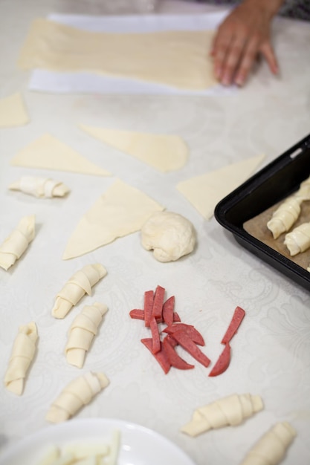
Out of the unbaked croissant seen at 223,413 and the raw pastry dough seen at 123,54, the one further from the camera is the raw pastry dough.
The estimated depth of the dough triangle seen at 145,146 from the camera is 1084 millimeters.
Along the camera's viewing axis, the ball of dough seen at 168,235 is 921 millimeters out.
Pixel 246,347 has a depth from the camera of 853 millimeters.
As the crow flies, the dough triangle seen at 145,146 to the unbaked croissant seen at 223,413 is 449 millimeters.
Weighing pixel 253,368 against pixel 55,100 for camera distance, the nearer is pixel 253,368.
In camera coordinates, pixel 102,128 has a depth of 1114 millimeters.
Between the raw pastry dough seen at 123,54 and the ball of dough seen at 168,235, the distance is 452 millimeters.
